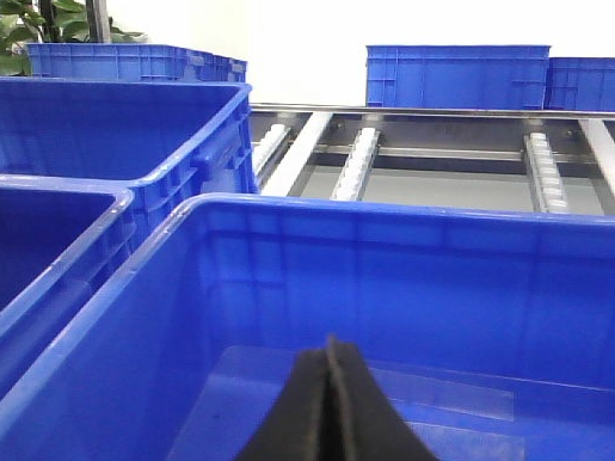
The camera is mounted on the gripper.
[request] So how far away from us is the surface at [461, 268] in this picture? Answer in centimetres. No need to be exact. Return JSON.
[reply] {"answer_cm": 47}
[request] what is distance between the surface at [461, 268] and the surface at [584, 139]
Answer in centimetres. No need to be exact. Return JSON.
[reply] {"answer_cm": 68}
[request] Between the surface at [226, 333] and the surface at [584, 139], which is at greater depth? Return JSON.
[reply] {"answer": "surface at [584, 139]"}
